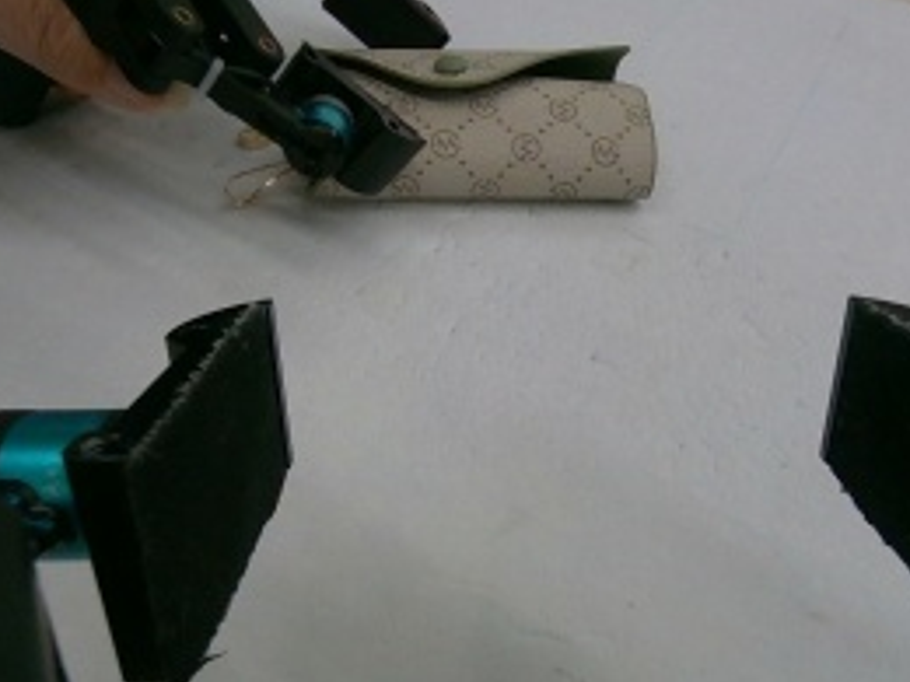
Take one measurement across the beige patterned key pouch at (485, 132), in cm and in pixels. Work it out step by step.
True size ≈ 4.4 cm
Endpoints: (485, 55), (486, 199)
Apparent size = sqrt((486 - 485)^2 + (199 - 55)^2) = 144 px
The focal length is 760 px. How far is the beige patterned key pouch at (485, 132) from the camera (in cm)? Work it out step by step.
Distance = focal length * true size / apparent size = 760 * 4.4 / 144 = 23.2 cm
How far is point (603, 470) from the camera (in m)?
0.172
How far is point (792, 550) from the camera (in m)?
0.161
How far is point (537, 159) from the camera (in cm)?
22.7
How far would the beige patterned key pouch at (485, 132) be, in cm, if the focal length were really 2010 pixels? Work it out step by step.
Distance = focal length * true size / apparent size = 2010 * 4.4 / 144 = 61.4 cm
